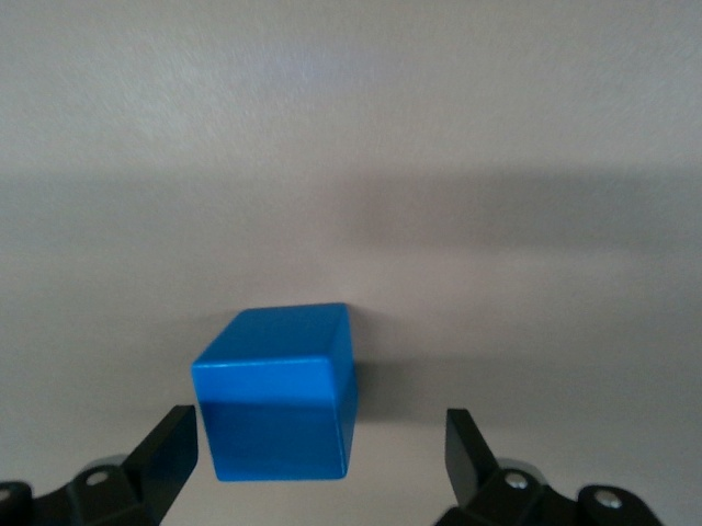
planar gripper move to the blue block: 1.5 centimeters left / 2.4 centimeters up
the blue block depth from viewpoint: 13.9 centimeters
